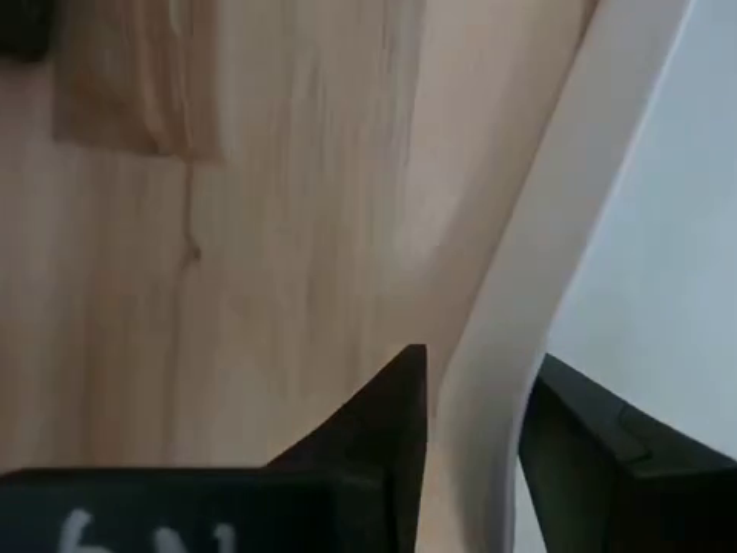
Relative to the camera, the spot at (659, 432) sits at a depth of 6 centimetres.
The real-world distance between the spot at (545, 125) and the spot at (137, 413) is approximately 13 centimetres.
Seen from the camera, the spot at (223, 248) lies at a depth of 13 centimetres.
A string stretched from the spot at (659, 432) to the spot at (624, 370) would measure 7 centimetres.
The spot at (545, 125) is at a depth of 13 centimetres.
